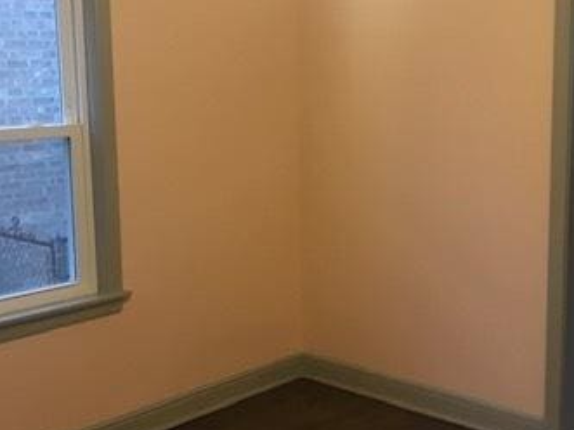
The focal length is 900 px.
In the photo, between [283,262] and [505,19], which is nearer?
[505,19]

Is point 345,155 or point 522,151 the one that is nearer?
point 522,151

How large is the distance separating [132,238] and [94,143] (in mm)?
430

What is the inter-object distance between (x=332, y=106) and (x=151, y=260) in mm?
1117

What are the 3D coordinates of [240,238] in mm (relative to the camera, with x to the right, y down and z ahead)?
(-216, 108, 4185)

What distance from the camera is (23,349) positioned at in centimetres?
343

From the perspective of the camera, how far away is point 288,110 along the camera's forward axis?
14.1 ft

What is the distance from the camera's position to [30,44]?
3.44 m

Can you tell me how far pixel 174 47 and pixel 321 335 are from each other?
160 cm

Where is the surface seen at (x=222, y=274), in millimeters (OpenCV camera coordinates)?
(-292, 272, 4124)

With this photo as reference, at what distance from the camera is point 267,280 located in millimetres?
4352

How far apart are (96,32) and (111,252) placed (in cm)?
88

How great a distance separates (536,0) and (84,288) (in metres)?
2.11

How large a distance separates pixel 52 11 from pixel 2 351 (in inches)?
51.3

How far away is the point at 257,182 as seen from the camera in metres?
4.22

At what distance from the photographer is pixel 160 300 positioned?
3.88 meters

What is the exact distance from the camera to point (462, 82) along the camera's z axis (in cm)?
367

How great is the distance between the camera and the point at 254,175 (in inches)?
165

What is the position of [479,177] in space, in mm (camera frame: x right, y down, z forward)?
(790, -153, 3683)

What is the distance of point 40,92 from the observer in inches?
137

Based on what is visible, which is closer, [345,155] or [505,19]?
[505,19]
